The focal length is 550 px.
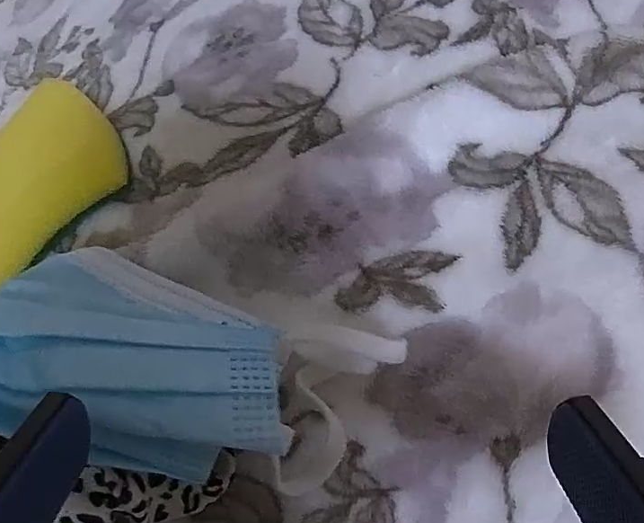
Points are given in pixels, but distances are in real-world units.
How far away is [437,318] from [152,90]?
17.1 centimetres

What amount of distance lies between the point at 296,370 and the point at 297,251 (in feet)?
0.13

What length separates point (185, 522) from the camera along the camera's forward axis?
154mm

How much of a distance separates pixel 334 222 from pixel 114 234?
92mm

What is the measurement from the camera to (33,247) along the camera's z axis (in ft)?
0.67

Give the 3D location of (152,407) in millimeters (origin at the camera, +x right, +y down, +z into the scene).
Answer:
(-39, 34, 121)

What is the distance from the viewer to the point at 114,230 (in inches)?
8.30

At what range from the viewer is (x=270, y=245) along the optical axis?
0.18 metres

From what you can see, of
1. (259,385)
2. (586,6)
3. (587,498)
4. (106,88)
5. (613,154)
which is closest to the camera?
(587,498)

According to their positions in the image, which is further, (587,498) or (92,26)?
(92,26)

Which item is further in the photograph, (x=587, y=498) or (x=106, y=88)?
(x=106, y=88)

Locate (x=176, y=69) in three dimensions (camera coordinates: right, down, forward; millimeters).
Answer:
(-68, -90, 242)

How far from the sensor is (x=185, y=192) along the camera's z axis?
20.7 centimetres

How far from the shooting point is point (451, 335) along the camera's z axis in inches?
6.08

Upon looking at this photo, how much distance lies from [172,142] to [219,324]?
11.3 cm

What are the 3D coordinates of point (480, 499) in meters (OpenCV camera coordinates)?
(0.042, 0.063, 0.133)

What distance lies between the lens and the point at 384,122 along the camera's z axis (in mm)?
174

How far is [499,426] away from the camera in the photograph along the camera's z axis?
14.0 centimetres

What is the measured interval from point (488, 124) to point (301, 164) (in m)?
0.06

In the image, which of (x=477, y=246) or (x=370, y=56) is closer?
(x=477, y=246)

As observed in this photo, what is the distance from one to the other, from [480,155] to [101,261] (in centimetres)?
12.6

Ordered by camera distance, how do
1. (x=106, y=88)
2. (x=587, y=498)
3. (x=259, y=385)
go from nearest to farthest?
(x=587, y=498)
(x=259, y=385)
(x=106, y=88)

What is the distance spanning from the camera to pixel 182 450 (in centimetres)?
12.7
